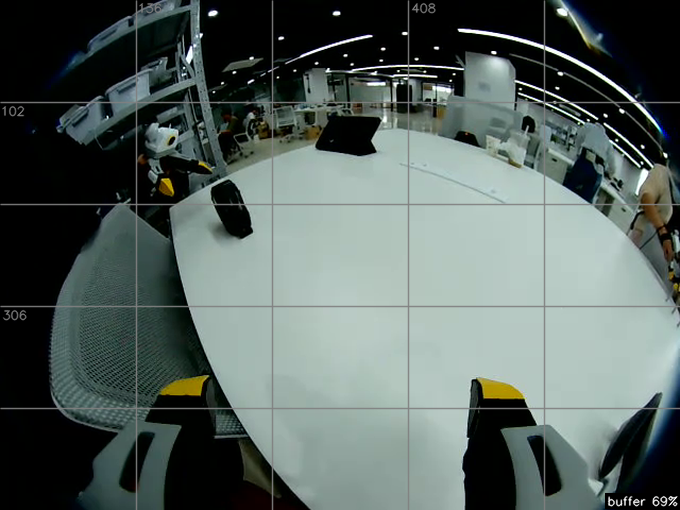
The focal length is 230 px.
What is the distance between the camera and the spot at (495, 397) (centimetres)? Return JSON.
{"estimate_cm": 6.9}
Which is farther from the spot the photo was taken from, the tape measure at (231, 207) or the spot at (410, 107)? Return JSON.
{"estimate": "spot at (410, 107)"}
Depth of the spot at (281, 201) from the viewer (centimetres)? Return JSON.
{"estimate_cm": 42.0}
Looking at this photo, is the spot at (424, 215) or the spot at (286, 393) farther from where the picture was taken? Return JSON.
{"estimate": "spot at (424, 215)"}
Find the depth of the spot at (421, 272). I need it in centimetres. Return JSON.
{"estimate_cm": 25.9}
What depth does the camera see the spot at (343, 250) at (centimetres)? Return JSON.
{"estimate_cm": 29.9}
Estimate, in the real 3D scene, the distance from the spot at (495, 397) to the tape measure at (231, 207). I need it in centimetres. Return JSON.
{"estimate_cm": 40.3}
